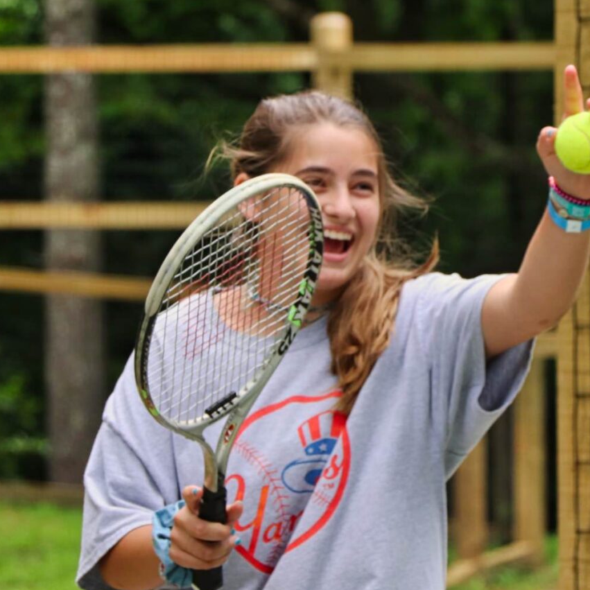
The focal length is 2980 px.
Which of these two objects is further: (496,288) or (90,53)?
(90,53)

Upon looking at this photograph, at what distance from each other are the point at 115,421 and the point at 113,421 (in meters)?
0.01

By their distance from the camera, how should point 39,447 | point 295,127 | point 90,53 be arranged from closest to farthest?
point 295,127
point 90,53
point 39,447

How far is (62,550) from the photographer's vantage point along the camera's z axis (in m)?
16.0

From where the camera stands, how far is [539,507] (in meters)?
15.8

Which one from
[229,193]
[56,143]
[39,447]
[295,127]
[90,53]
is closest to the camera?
[229,193]

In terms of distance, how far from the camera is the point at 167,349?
5.03 m

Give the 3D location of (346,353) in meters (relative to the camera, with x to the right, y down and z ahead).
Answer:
(0.09, 0.10, 5.07)

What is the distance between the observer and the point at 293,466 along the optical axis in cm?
495

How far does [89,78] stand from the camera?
2307 centimetres

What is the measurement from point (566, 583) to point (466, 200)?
19902 millimetres

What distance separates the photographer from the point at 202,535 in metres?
4.51

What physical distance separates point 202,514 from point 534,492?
437 inches

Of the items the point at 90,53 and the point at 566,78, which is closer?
the point at 566,78

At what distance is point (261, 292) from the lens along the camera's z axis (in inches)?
201

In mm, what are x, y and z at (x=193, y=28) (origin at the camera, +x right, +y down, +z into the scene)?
(-986, -2592, 28990)

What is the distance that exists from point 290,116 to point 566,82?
97cm

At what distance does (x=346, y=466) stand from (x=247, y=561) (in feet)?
0.76

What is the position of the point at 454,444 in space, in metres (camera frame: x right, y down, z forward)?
(0.27, 0.26, 5.12)

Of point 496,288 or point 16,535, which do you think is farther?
point 16,535

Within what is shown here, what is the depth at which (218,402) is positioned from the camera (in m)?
4.72

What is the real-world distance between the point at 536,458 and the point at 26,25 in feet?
47.7

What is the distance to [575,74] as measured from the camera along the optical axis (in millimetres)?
4487
